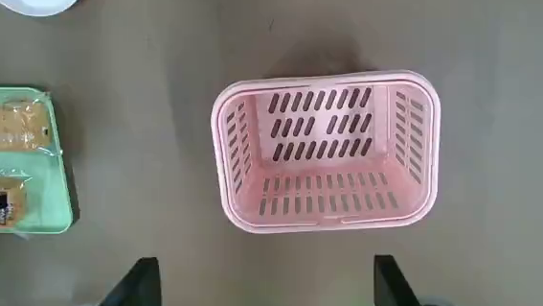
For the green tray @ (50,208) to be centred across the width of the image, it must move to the right.
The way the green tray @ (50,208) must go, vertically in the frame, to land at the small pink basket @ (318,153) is up.
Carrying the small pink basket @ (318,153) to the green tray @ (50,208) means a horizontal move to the left in the frame.
